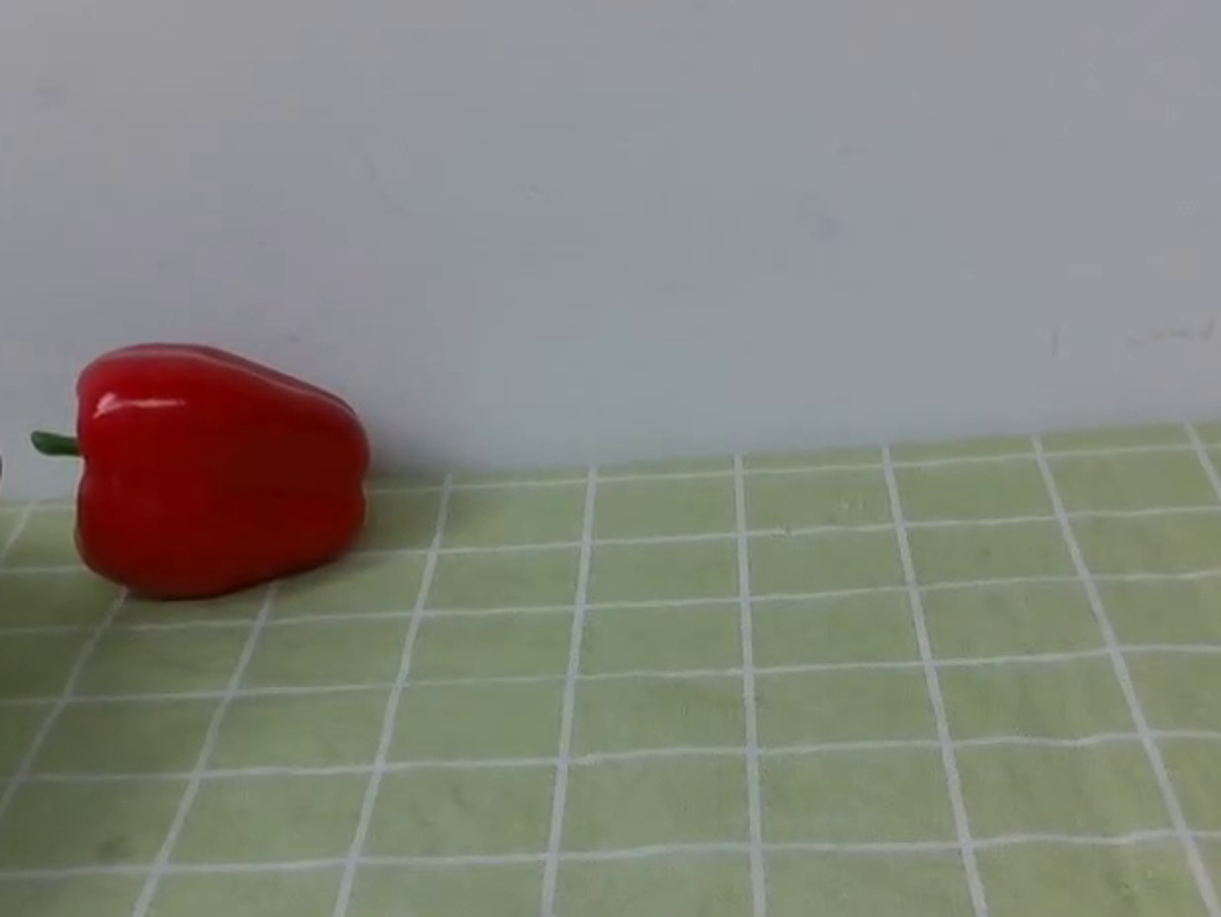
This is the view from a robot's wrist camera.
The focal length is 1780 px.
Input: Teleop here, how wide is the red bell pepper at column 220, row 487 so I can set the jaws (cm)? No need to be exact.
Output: 8
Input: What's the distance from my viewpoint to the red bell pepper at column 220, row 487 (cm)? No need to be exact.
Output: 49
